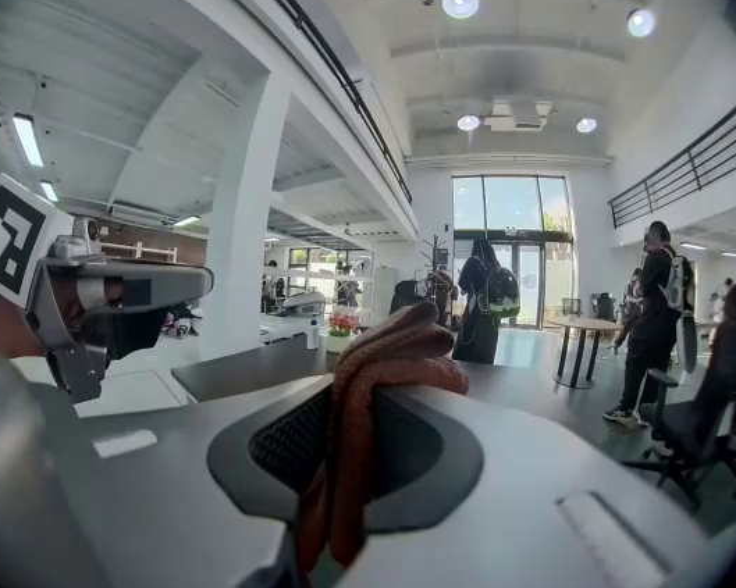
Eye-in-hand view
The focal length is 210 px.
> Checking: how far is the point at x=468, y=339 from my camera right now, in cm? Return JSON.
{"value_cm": 172.0}
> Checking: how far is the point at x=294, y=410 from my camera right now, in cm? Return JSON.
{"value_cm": 7.5}
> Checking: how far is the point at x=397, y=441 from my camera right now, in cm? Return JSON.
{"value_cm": 8.2}
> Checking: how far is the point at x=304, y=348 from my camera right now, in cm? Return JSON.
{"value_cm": 96.6}
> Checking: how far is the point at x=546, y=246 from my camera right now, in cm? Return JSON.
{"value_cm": 436.6}
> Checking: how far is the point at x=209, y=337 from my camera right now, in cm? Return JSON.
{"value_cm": 90.1}
